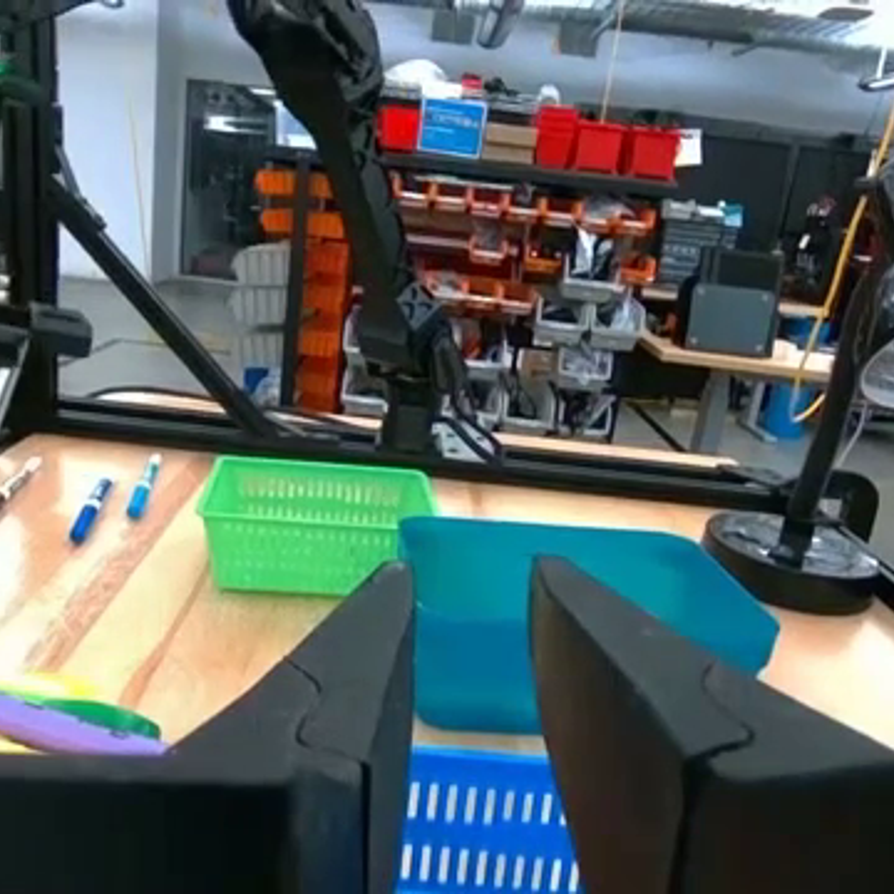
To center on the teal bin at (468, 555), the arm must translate right.
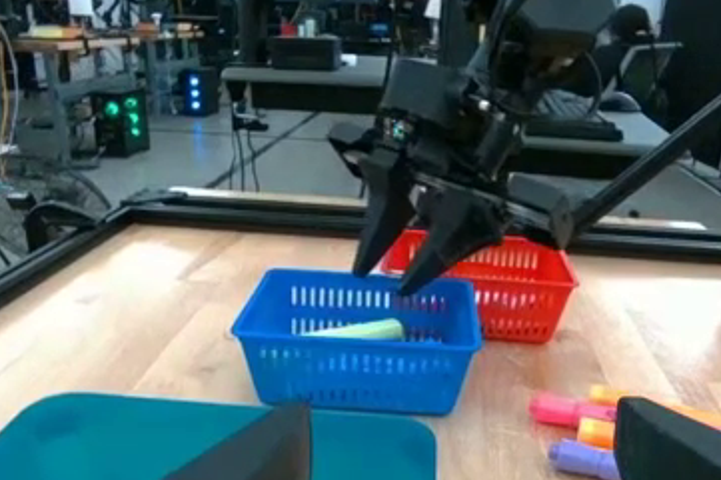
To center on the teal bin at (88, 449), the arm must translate left.
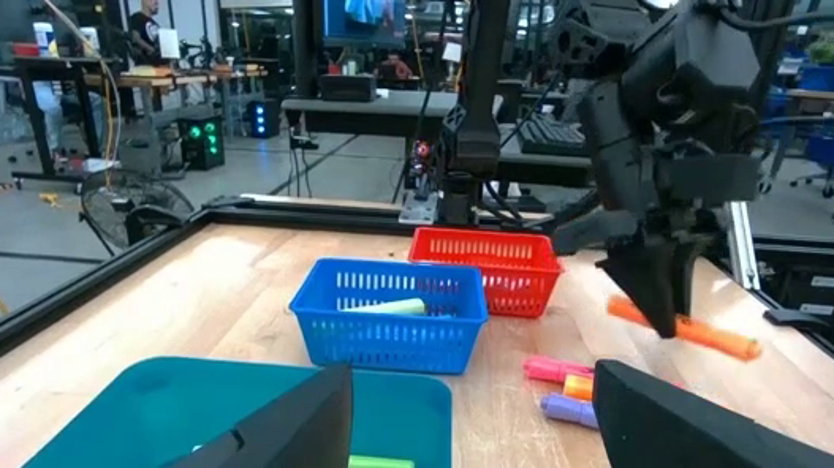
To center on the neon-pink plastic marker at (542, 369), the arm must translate right.
